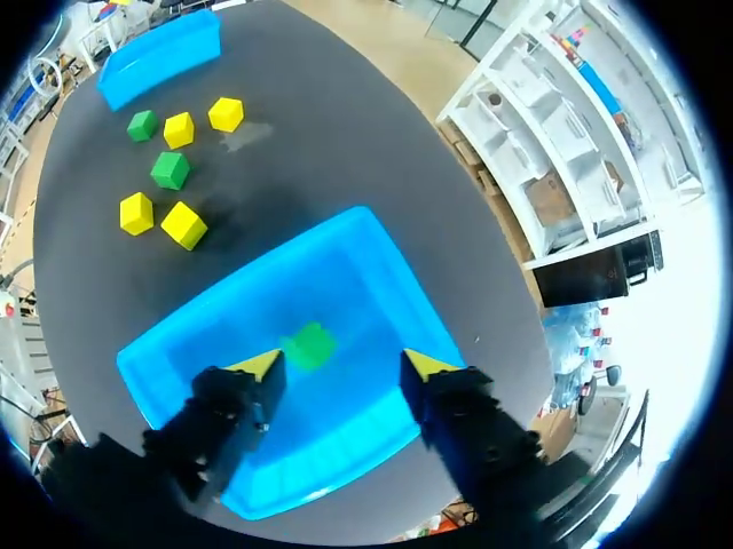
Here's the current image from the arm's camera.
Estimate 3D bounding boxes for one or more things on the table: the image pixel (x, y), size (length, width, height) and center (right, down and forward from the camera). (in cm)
1. yellow cube: [181, 223], [3.6, 3.0, 3.1], [-16.7, -4.3, 17.7] cm

